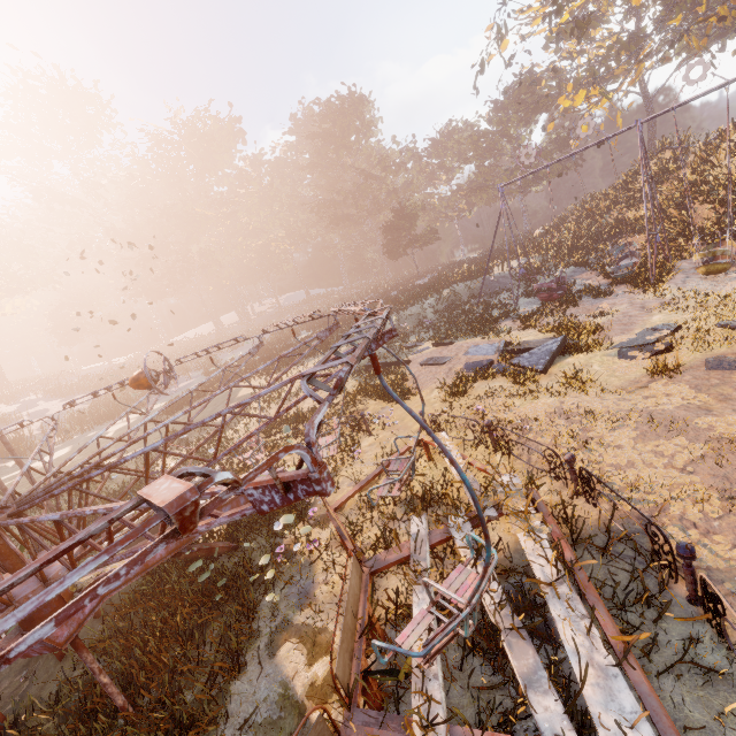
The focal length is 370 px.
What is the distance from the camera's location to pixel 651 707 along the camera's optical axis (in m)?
2.78

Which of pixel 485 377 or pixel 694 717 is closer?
pixel 694 717

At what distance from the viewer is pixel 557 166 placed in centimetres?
4619

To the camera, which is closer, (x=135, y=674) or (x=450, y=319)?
(x=135, y=674)

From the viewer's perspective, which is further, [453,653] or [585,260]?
[585,260]

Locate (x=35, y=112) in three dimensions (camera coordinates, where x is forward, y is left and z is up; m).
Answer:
(47.47, 42.94, 33.01)

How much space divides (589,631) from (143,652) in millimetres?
6377

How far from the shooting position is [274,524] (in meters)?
7.58

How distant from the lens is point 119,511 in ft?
3.53

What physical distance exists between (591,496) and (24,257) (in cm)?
6013

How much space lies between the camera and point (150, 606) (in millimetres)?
6527

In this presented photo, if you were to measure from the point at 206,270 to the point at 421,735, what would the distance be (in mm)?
60265

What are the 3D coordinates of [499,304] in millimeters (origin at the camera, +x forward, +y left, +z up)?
(21031, -7525, 3648)

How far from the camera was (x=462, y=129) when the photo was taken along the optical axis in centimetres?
5709

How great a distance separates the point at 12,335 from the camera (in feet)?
203

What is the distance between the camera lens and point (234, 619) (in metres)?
5.66

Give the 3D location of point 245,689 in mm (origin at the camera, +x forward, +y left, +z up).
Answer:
(4812, 1602, -4203)

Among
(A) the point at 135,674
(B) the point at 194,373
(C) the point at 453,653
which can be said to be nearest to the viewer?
(C) the point at 453,653

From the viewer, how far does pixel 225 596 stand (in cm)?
647

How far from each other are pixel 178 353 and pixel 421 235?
3488cm

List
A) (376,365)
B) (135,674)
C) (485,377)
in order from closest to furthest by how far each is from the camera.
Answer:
(376,365) < (135,674) < (485,377)

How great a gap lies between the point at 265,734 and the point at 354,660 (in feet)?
5.77

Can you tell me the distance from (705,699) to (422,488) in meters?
4.11
